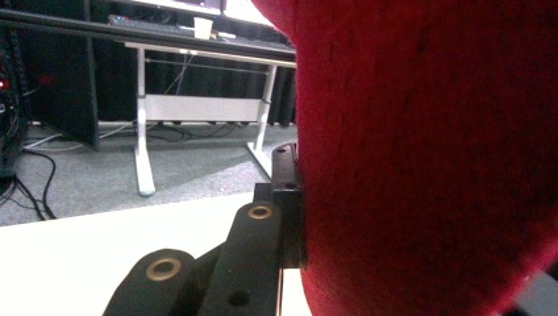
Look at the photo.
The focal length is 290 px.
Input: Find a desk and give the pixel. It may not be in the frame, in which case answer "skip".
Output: (199, 107)
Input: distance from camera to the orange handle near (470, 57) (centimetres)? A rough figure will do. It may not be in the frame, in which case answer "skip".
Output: skip
